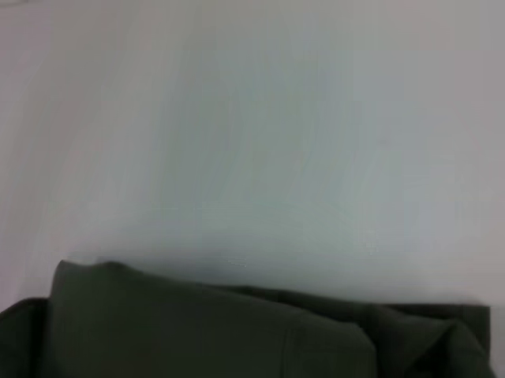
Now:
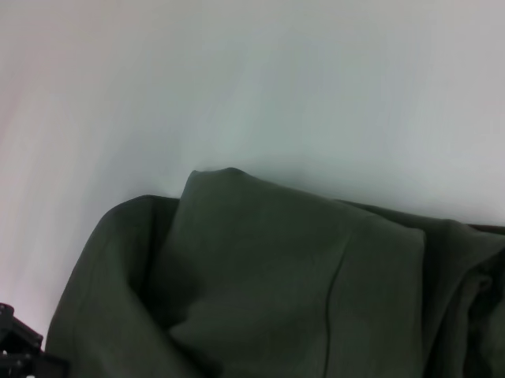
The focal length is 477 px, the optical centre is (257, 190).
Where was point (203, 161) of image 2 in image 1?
[102, 242]
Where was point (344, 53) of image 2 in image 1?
[263, 110]
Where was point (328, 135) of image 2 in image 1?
[251, 205]
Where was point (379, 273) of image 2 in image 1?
out of view
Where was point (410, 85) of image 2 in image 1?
[340, 146]
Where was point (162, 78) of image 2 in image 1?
[53, 143]
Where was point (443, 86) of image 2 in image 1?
[377, 146]
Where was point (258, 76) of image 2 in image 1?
[166, 139]
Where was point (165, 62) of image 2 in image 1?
[56, 125]
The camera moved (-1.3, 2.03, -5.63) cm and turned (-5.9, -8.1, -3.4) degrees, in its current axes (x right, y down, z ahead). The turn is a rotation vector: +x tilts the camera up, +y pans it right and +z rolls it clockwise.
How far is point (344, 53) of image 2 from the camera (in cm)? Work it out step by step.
Match in image 1: (263, 110)
Lens distortion: small
Corrected for the turn = (263, 110) rotated by (5.9, 8.1, 3.4) degrees = (338, 60)
Shift in y = 60 - 53 = 7 px, too small to triangulate
Estimated depth ≈ 34.7 cm
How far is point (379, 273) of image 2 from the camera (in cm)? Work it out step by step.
Match in image 1: out of view, so can't triangulate
Estimated depth ≈ 22.8 cm
